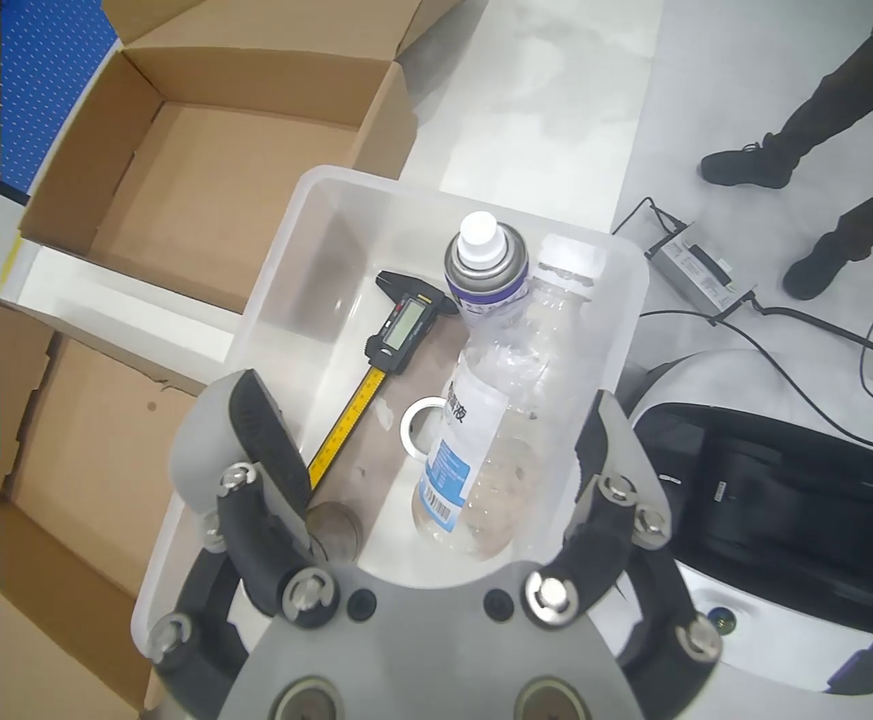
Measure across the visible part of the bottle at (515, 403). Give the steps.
Physical size ≈ 17.4 cm
Edge pixels: (466, 553), (570, 239)
Apparent size = √((570 − 466)² + (553 − 239)²) = 331 px
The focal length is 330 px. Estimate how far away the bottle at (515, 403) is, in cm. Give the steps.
Depth = focal length × physical size ÷ apparent size = 330 × 17.4 ÷ 331 = 17.3 cm
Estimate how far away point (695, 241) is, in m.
0.88
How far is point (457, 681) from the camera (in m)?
0.05
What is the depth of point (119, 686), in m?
0.20
